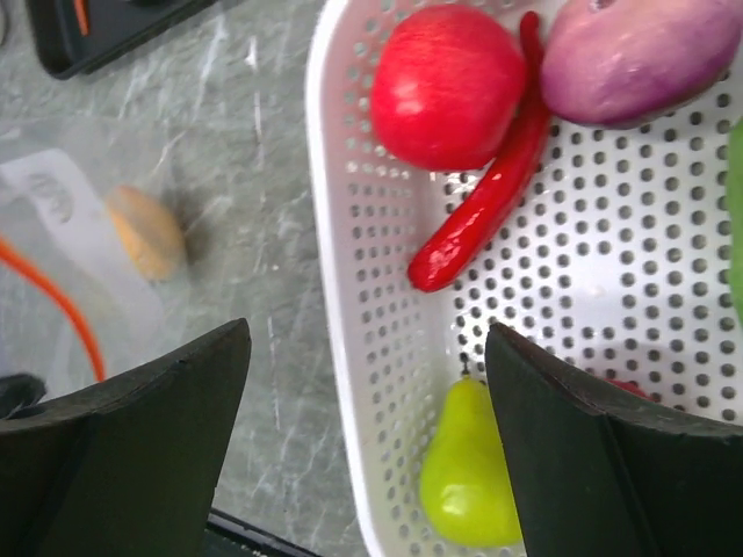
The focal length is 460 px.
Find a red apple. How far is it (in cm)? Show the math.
Pixel: (449, 81)
Opposite edges: (380, 58), (512, 118)
Apparent size = √((512 - 380)² + (118 - 58)²) = 145 px
True size ≈ 6.7 cm
Depth = focal length · true size / apparent size = 460 · 6.7 / 145 = 21.3 cm
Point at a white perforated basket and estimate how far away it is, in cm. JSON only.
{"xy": [607, 266], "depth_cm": 24.6}
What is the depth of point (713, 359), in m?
0.229
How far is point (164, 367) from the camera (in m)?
0.103
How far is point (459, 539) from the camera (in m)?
0.242
